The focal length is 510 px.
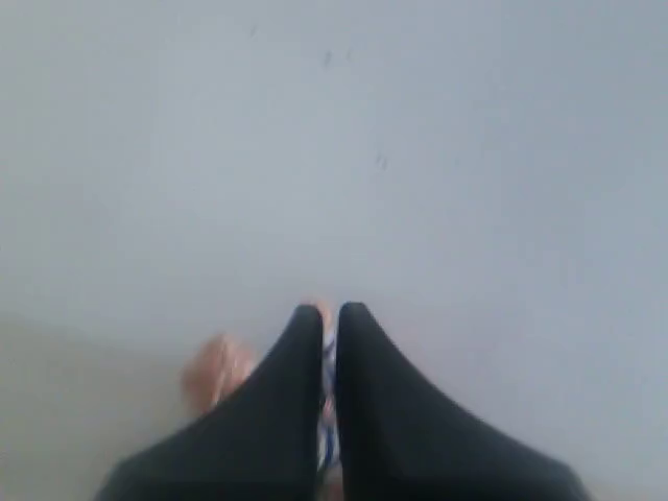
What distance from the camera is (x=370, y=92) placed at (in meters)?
0.58

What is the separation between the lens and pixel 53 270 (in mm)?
585

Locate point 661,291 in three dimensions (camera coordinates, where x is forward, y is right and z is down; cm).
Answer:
(63.3, 40.2, 7.9)

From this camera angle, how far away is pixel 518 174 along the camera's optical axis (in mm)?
604

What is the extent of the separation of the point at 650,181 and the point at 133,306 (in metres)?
0.62

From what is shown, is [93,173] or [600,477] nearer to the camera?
[93,173]

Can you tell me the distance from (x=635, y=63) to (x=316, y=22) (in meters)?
0.37

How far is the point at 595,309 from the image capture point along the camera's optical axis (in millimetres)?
633

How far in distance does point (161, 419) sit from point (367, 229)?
325 mm

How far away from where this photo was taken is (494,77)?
23.24 inches

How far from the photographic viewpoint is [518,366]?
25.06 inches

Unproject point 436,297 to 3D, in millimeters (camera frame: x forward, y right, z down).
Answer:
(620, 127, 85)

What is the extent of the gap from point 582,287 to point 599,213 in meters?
0.09

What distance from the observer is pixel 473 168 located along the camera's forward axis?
600 mm

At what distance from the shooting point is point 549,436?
0.65 m

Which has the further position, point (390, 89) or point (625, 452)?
point (625, 452)

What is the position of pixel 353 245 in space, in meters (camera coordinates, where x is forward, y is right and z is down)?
(0.605, 0.025, 0.022)

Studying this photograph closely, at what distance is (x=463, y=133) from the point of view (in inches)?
23.40

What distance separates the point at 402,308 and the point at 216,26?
1.263 ft

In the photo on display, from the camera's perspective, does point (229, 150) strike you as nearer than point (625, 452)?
Yes

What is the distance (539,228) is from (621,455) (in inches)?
12.50
